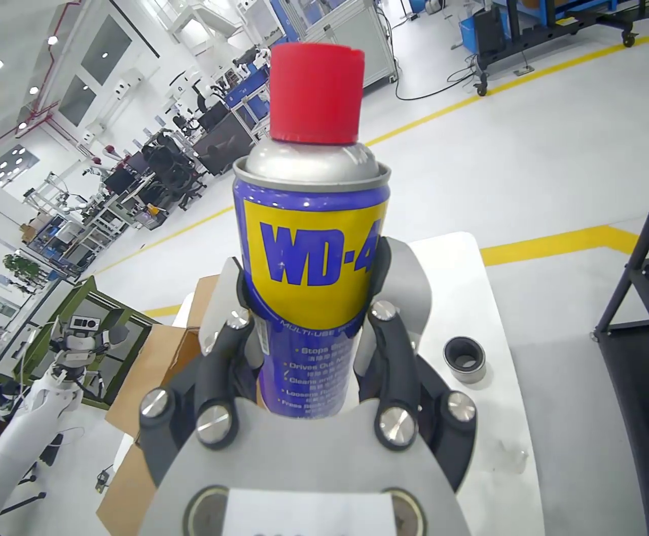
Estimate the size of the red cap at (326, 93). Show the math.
Real span: about 3.0 cm
Edges: (270, 90), (362, 95)
Span in the image = sqrt((362 - 270)^2 + (95 - 90)^2) = 92 px
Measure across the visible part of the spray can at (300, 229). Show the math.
Real span: about 5.3 cm
Edges: (239, 228), (379, 232)
Span in the image = sqrt((379 - 239)^2 + (232 - 228)^2) = 140 px
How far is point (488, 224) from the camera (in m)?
1.17
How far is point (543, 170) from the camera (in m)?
1.17
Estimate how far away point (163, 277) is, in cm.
283.6
